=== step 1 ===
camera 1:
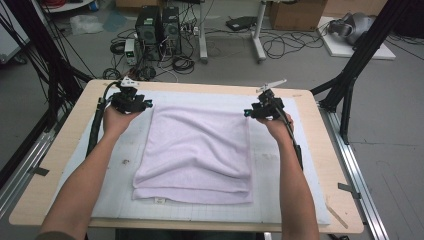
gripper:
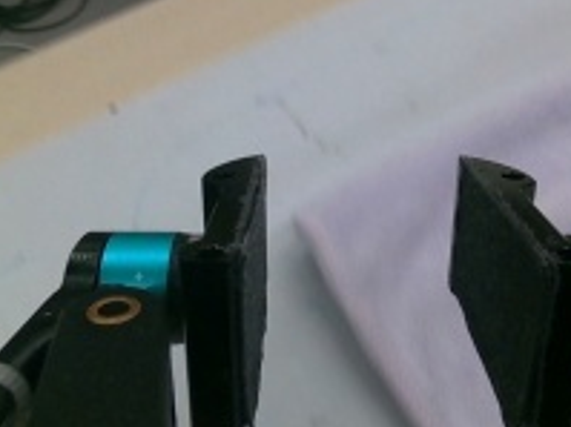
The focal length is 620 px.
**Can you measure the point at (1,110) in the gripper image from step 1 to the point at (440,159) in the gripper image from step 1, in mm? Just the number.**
181

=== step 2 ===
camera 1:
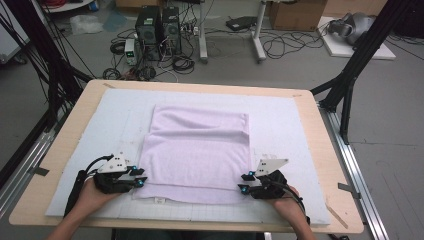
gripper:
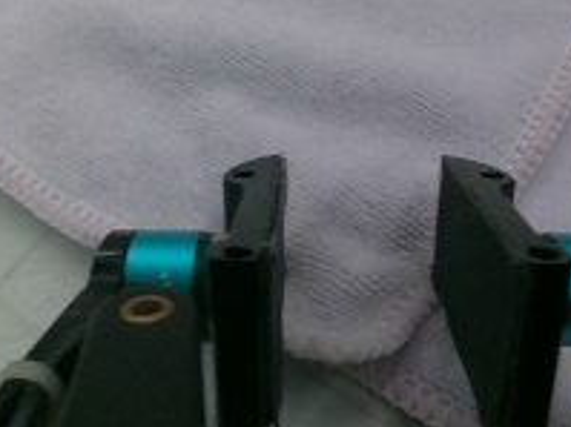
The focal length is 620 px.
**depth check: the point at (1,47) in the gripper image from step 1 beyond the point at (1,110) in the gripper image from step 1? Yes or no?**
Yes.

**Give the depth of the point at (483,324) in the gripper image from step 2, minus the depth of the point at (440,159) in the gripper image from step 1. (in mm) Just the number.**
-140

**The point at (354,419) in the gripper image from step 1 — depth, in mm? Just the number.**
176

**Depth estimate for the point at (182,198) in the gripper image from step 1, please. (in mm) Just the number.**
219

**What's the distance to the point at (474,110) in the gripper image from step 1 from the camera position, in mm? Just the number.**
227

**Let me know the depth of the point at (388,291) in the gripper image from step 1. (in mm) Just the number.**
194

